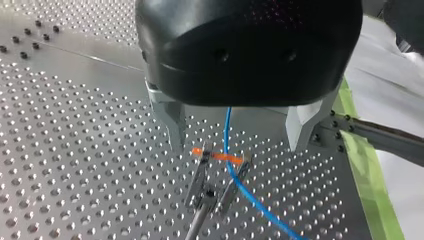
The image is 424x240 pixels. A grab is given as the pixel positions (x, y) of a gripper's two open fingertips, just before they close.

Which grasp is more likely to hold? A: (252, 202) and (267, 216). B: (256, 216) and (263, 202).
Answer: B

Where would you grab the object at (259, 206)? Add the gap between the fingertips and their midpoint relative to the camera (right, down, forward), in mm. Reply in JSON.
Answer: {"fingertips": [[249, 214], [262, 198]], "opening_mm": 30, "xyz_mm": [48, 91, 359]}

